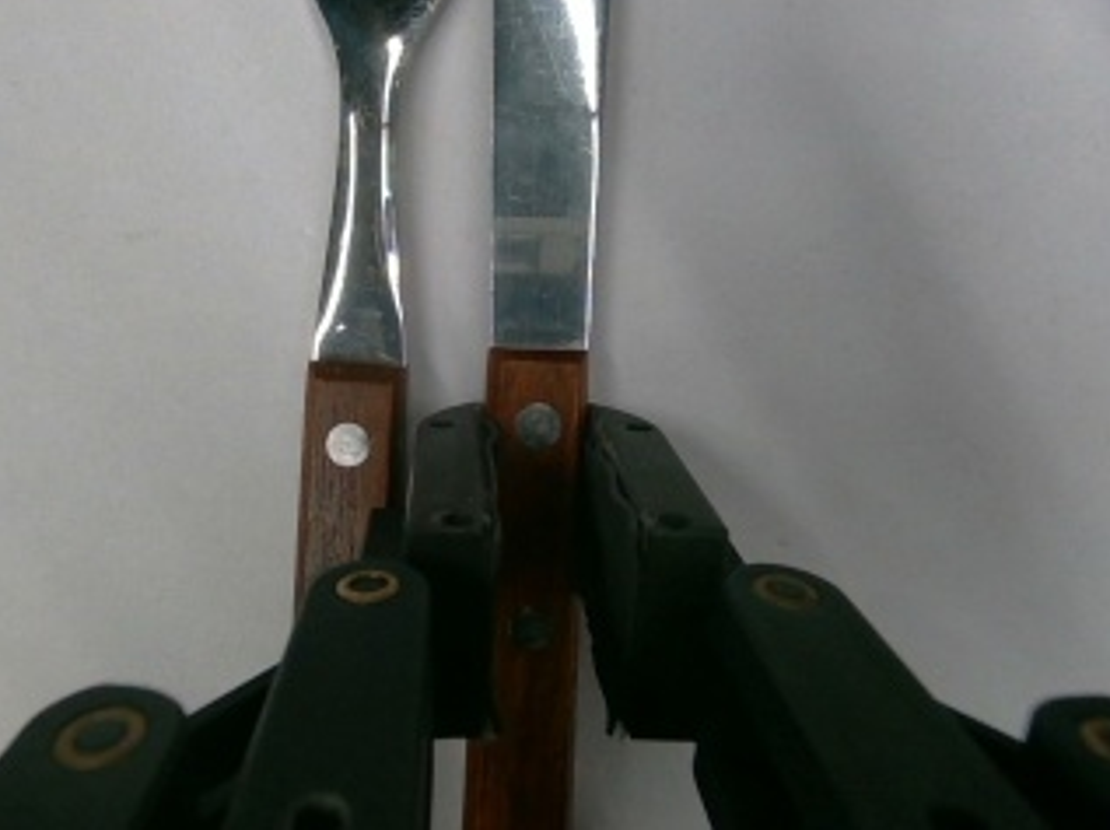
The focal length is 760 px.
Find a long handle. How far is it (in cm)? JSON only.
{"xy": [519, 765], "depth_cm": 8.9}
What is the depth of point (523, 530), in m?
0.087
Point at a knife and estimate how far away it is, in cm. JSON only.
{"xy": [540, 78], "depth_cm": 9.9}
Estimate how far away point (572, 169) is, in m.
0.100
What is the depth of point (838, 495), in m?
0.107
